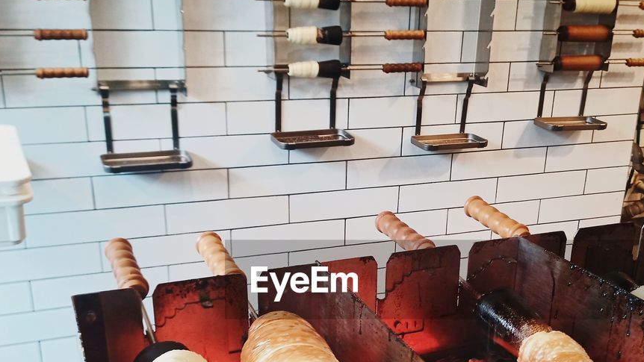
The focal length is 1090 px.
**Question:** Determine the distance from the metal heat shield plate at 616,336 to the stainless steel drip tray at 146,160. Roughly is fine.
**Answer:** approximately 1.1 meters

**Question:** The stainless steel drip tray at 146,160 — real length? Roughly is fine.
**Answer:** approximately 0.2 meters

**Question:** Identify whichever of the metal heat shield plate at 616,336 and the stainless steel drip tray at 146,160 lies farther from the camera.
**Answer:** the stainless steel drip tray

